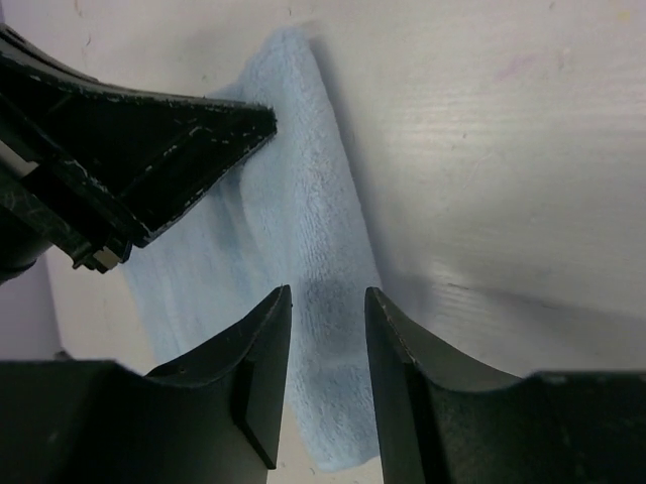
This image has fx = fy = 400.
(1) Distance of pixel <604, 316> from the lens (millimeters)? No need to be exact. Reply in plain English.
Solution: That's 131 mm.
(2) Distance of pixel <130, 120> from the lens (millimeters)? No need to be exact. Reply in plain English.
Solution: That's 158 mm.
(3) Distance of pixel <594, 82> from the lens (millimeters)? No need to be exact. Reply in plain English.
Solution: That's 122 mm.
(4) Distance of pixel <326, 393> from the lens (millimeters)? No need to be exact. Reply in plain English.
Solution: That's 183 mm.
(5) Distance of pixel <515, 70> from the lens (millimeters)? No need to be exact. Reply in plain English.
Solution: That's 136 mm.
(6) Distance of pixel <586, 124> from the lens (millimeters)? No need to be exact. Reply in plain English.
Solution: That's 125 mm.
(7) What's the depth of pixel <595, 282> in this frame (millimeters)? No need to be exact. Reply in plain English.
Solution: About 131 mm from the camera.
